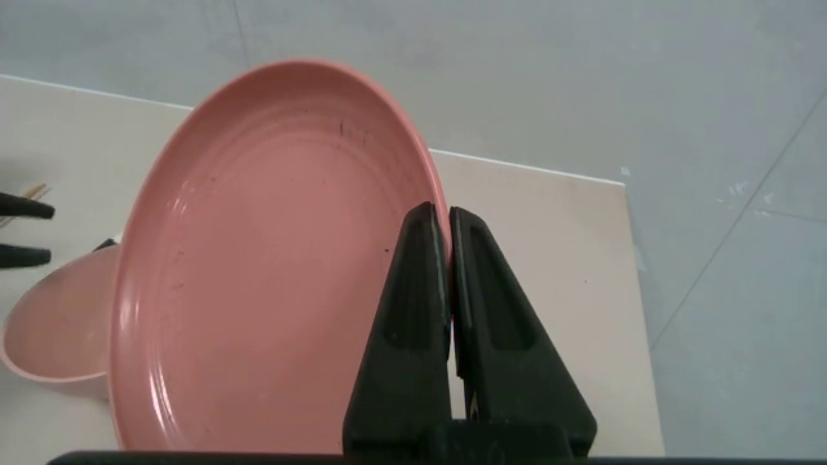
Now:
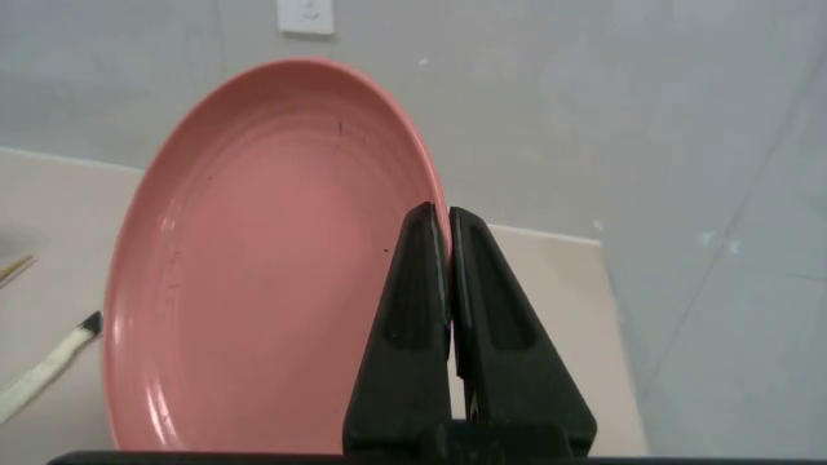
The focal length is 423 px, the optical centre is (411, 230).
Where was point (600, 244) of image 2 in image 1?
[623, 186]
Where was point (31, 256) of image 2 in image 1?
[45, 185]
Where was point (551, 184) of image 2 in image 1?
[575, 121]
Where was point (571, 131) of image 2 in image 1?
[602, 62]
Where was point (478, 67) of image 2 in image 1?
out of view
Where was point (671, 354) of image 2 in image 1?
[687, 305]
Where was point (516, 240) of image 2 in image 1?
[533, 182]
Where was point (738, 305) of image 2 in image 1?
[765, 257]
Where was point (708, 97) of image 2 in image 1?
[764, 23]
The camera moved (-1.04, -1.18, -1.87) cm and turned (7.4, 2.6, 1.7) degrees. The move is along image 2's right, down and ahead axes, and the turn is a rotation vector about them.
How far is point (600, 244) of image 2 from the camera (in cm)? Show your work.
Same point in image 1: (623, 186)
Lens distortion: small
Corrected for the turn = (623, 186) rotated by (-7.4, -2.6, -1.7) degrees = (598, 235)
Disparity in y = 235 − 244 = -9 px, too small to triangulate
Depth ≈ 66.4 cm
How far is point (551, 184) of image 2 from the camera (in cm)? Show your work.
Same point in image 1: (575, 121)
Lens distortion: small
Corrected for the turn = (575, 121) rotated by (-7.4, -2.6, -1.7) degrees = (547, 175)
Disparity in y = 175 − 184 = -9 px, too small to triangulate
Depth ≈ 63.0 cm
